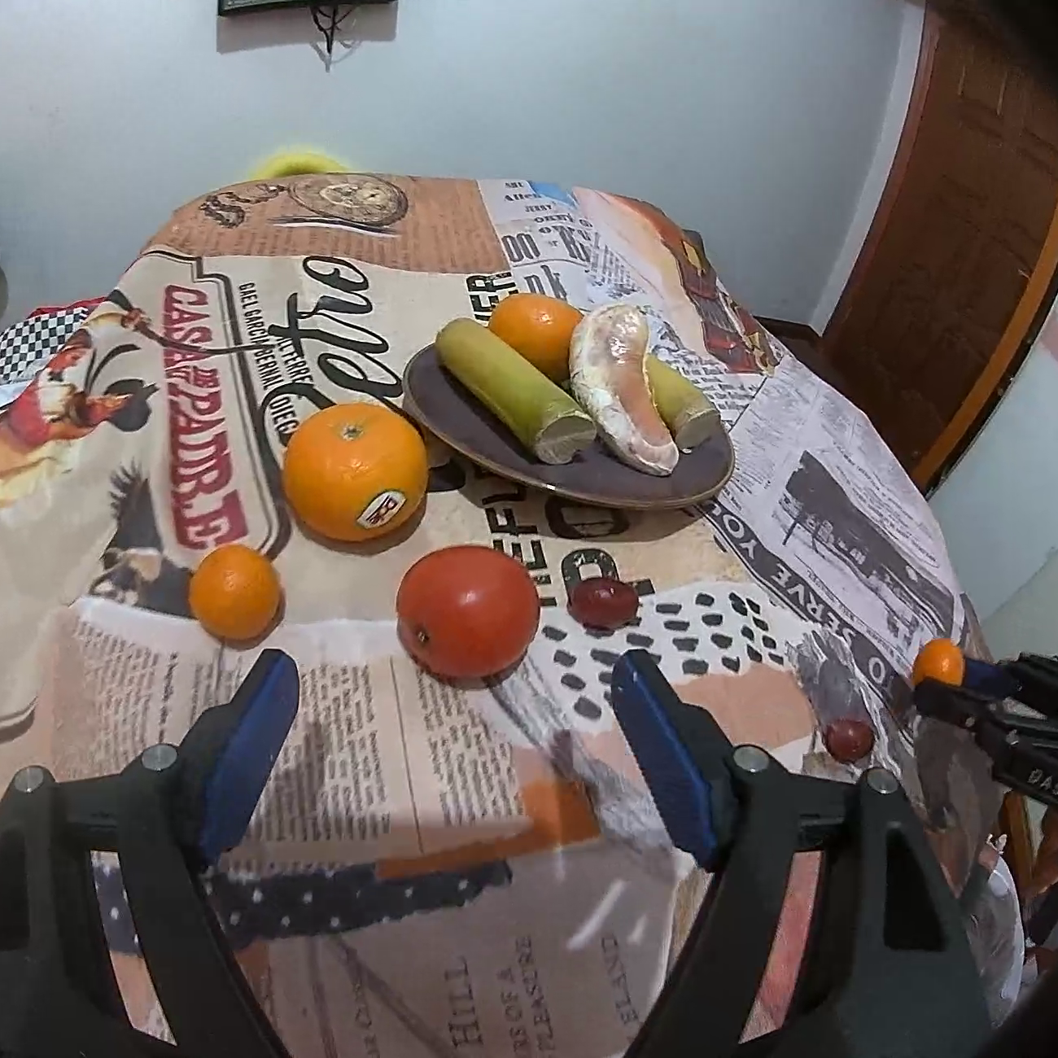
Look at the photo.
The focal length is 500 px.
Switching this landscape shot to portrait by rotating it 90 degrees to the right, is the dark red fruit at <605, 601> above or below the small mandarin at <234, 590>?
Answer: Below.
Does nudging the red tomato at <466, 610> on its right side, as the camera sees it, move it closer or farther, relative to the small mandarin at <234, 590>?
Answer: Closer.
